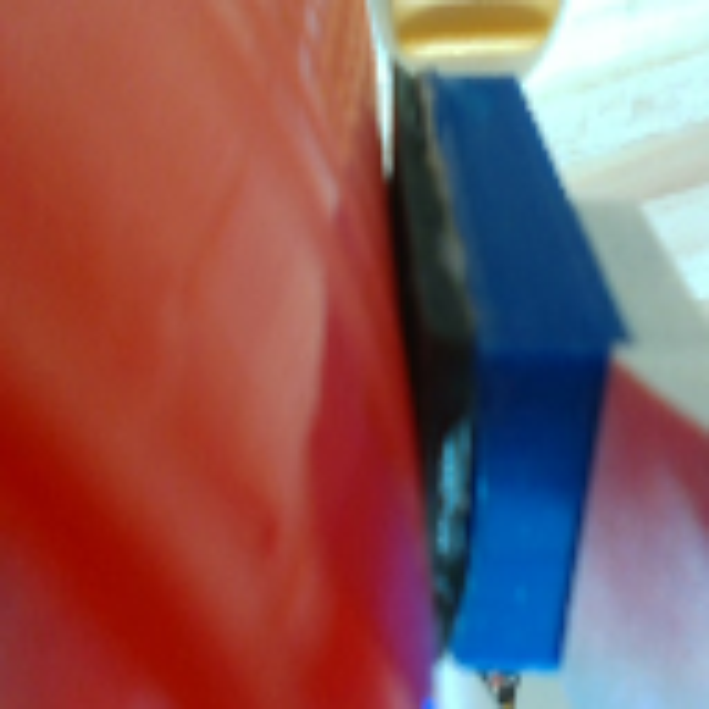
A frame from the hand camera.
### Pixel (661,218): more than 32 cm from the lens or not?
Yep.

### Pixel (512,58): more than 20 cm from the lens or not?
Yep.

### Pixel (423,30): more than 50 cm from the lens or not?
Nope.

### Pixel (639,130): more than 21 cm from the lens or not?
Yep.

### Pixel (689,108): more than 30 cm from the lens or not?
Yep.

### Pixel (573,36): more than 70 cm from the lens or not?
Nope.

